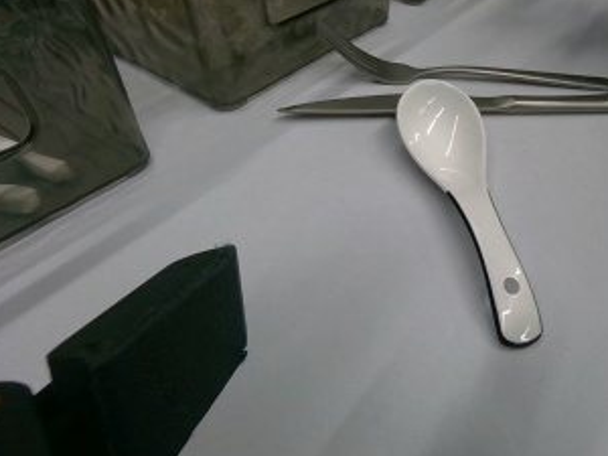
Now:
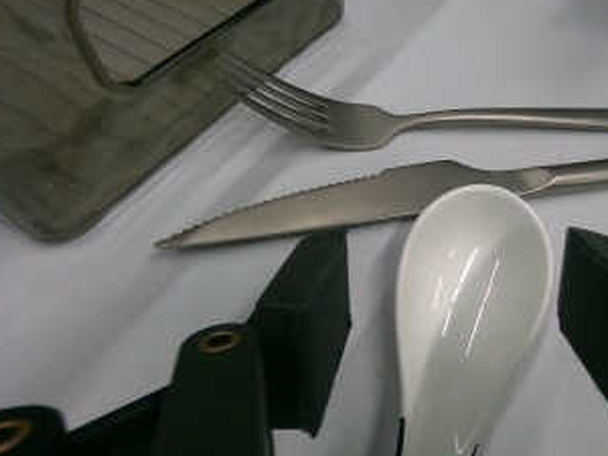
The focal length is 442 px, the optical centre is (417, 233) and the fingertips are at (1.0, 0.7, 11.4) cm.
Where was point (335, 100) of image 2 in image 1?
[381, 59]
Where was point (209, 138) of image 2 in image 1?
[304, 74]
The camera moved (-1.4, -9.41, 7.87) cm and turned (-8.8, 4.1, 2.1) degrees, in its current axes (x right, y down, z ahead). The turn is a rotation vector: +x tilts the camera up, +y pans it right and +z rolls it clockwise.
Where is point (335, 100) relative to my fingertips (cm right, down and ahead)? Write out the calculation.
Match in image 1: (381, 59)
Lens distortion: small
Corrected for the turn = (381, 59) rotated by (8.8, -4.1, -2.1) degrees = (337, -25)
Disparity in y = -25 - 100 = -125 px
Pixels from centre = -25 - 233 = -258 px
Depth = (focal length * move down - pixels from centre * move ahead) / disparity = (442 * (-9.41) - (-258) * 7.87) / (-125) = (-4159.22 - (-2030.46)) / (-125) = -2128.76 / (-125) = 17.0 cm
Right of the camera = (x - centre x) * depth / focal length = (335 - 417) * 17.0 / 442 = -3.2 cm
Down from the camera = (y - centre y) * depth / focal length = (100 - 233) * 17.0 / 442 = -5.1 cm
Offset = (right, down, depth) - fingertips = (-3.2, -5.1, 17.0) - (1.0, 0.7, 11.4) = (-4.2, -5.8, 5.6) cm
Between the fingers? no
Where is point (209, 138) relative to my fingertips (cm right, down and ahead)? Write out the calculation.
Match in image 1: (304, 74)
Lens distortion: small
Corrected for the turn = (304, 74) rotated by (8.8, -4.1, -2.1) degrees = (252, -7)
Disparity in y = -7 - 138 = -145 px
Pixels from centre = -7 - 233 = -240 px
Depth = (focal length * move down - pixels from centre * move ahead) / disparity = (442 * (-9.41) - (-240) * 7.87) / (-145) = (-4159.22 - (-1888.8)) / (-145) = -2270.42 / (-145) = 15.7 cm
Right of the camera = (x - centre x) * depth / focal length = (209 - 417) * 15.7 / 442 = -7.4 cm
Down from the camera = (y - centre y) * depth / focal length = (138 - 233) * 15.7 / 442 = -3.4 cm
Offset = (right, down, depth) - fingertips = (-7.4, -3.4, 15.7) - (1.0, 0.7, 11.4) = (-8.4, -4.1, 4.3) cm
Between the fingers? no
